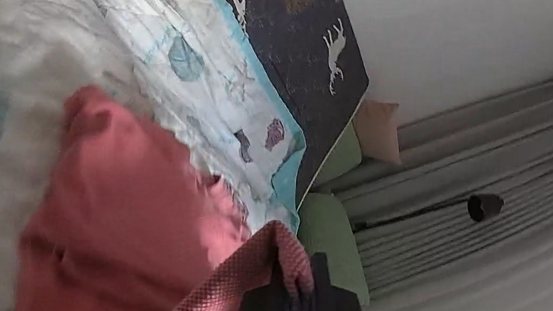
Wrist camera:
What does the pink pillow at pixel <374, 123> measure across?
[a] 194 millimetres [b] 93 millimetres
[a]
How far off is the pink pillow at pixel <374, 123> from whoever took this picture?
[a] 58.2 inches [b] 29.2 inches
[a]
